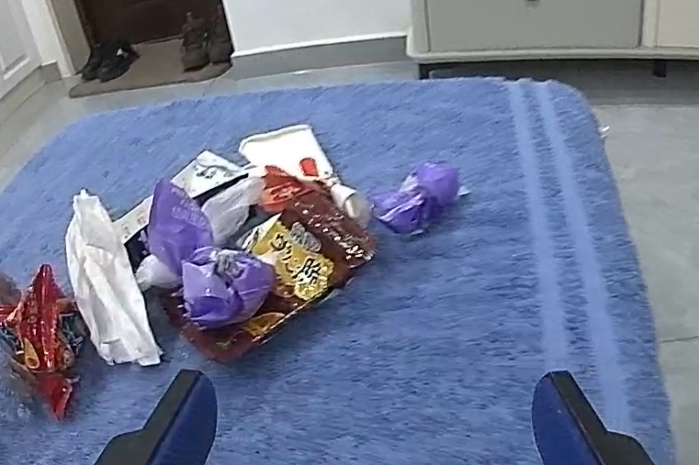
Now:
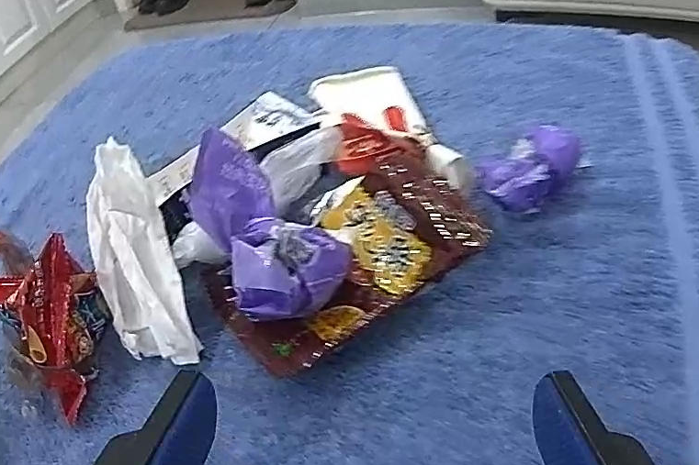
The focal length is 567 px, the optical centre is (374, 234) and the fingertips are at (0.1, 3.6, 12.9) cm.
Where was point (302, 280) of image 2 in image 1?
[236, 291]
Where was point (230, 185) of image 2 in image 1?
[178, 223]
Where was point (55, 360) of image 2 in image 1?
[46, 367]
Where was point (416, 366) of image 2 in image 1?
[327, 352]
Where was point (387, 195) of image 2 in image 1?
[300, 226]
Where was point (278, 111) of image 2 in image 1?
[214, 166]
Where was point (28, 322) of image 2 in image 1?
[24, 335]
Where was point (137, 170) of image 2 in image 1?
[105, 215]
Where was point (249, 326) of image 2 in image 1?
[198, 332]
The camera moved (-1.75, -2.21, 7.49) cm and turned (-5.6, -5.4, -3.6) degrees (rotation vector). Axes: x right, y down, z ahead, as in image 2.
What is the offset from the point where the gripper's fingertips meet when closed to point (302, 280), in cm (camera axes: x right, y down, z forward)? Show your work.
In image 1: (236, 291)
Lens distortion: small
With the camera's turn undone = (236, 291) rotated by (5.6, 5.4, 3.6) degrees = (290, 228)
Parallax in y = 228 - 280 = -52 px
Pixels from centre = 228 - 234 = -6 px
Depth = (focal length * move down - pixels from centre * move ahead) / parallax = (567 * (-2.21) - (-6) * 7.49) / (-52) = (-1253.07 - (-44.94)) / (-52) = -1208.13 / (-52) = 23.2 cm
Right of the camera = (x - centre x) * depth / focal length = (302 - 374) * 23.2 / 567 = -2.9 cm
Down from the camera = (y - centre y) * depth / focal length = (280 - 234) * 23.2 / 567 = 1.9 cm
From the fingertips = (right, down, depth) - fingertips = (-2.9, 1.9, 23.2) - (0.1, 3.6, 12.9) = (-3.0, -1.7, 10.3) cm
Is that point where the fingertips would close? no
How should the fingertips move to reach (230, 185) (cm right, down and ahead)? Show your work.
In image 1: (178, 223)
Lens distortion: small
With the camera's turn undone = (178, 223) rotated by (5.6, 5.4, 3.6) degrees = (238, 158)
Parallax in y = 158 - 185 = -27 px
Pixels from centre = 158 - 234 = -76 px
Depth = (focal length * move down - pixels from centre * move ahead) / parallax = (567 * (-2.21) - (-76) * 7.49) / (-27) = (-1253.07 - (-569.24)) / (-27) = -683.83 / (-27) = 25.3 cm
Right of the camera ~ -6.6 cm
Down from the camera ~ -2.2 cm
From the fingertips = (right, down, depth) - fingertips = (-6.6, -2.2, 25.3) - (0.1, 3.6, 12.9) = (-6.7, -5.8, 12.4) cm
Is that point where the fingertips would close? no
